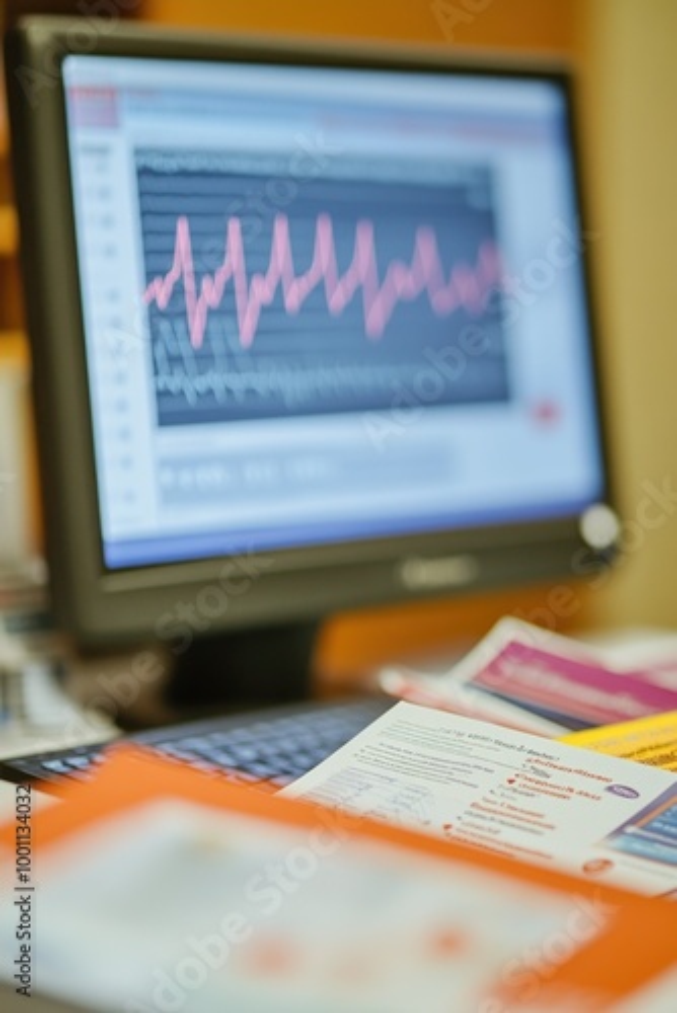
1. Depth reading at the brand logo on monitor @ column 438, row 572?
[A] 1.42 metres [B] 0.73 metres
A
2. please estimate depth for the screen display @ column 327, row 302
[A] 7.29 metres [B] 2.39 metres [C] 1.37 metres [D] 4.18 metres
C
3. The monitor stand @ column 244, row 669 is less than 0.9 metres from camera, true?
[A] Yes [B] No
B
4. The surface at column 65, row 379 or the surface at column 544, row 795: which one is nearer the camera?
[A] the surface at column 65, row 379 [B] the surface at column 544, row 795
B
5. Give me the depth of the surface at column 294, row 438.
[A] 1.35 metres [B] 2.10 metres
A
